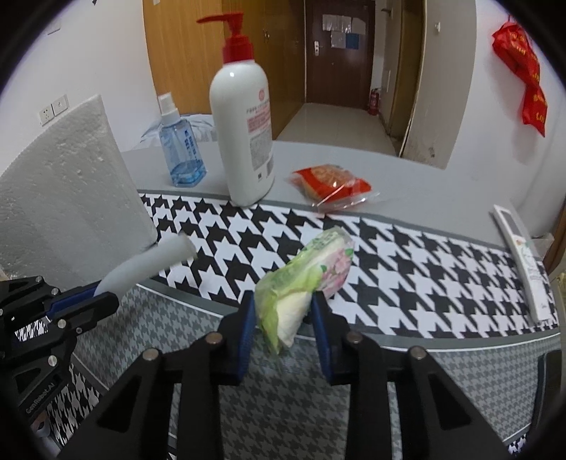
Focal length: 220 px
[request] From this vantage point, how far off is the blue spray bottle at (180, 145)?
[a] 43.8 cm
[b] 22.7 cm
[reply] b
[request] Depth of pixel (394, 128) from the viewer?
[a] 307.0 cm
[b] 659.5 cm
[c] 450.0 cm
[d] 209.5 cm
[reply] d
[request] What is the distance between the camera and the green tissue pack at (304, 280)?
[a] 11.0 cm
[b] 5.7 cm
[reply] a
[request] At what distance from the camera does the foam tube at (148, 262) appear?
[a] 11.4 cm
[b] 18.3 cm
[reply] a
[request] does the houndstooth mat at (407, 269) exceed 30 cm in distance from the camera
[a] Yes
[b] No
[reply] b
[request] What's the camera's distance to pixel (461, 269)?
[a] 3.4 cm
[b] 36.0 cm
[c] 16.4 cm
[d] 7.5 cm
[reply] c
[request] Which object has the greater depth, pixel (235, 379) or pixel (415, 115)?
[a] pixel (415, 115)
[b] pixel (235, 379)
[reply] a
